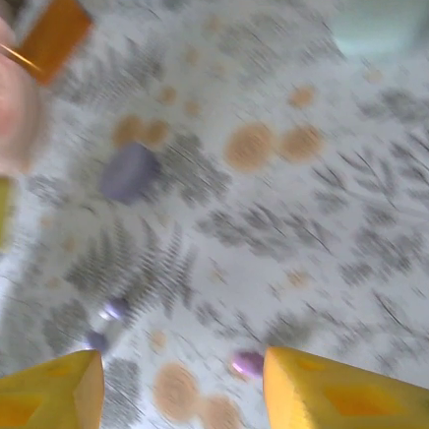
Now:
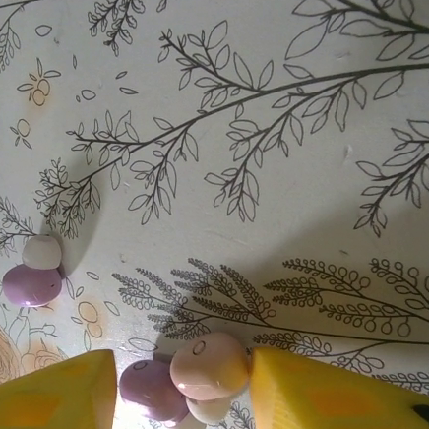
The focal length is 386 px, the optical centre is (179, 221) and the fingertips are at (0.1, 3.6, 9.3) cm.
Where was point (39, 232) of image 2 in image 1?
[260, 339]
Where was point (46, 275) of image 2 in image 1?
[255, 363]
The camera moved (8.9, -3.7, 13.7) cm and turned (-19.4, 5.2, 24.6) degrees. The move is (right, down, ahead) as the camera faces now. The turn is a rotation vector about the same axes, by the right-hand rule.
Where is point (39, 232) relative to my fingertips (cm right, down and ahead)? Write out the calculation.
Match in image 1: (260, 339)
Lens distortion: small
Corrected for the turn = (260, 339) rotated by (19.4, -5.2, -24.6) degrees = (235, 173)
Shift in x = 235 - 39 = 196 px
Pixels from centre = 235 - 179 = 56 px
Depth = (focal length * move right - pixels from centre * move ahead) / shift = (386 * 8.9 - 56 * 13.7) / 196 = (3435.4 - 767.2) / 196 = 2668.2 / 196 = 13.6 cm
Right of the camera = (x - centre x) * depth / focal length = (39 - 179) * 13.6 / 386 = -4.9 cm
Down from the camera = (y - centre y) * depth / focal length = (232 - 221) * 13.6 / 386 = 0.4 cm
Offset = (right, down, depth) - fingertips = (-4.9, 0.4, 13.6) - (0.1, 3.6, 9.3) = (-5.0, -3.2, 4.3) cm
Between the fingers? no
